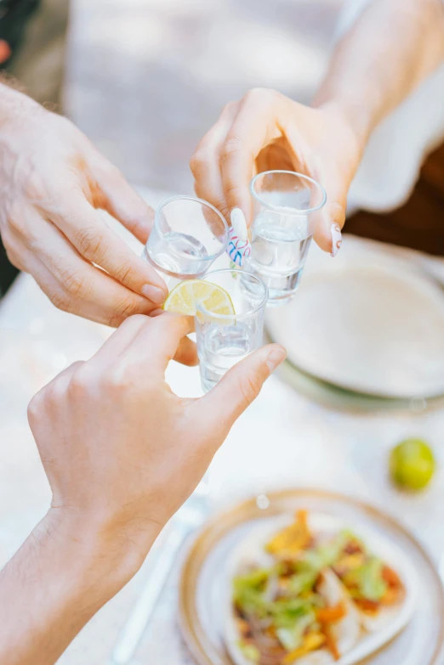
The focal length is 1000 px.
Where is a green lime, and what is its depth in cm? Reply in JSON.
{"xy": [412, 464], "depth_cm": 71.4}
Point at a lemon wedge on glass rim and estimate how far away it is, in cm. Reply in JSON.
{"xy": [199, 296], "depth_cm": 59.1}
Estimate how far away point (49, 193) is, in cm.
62.4
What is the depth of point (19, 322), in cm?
81.8
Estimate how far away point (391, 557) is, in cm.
68.5
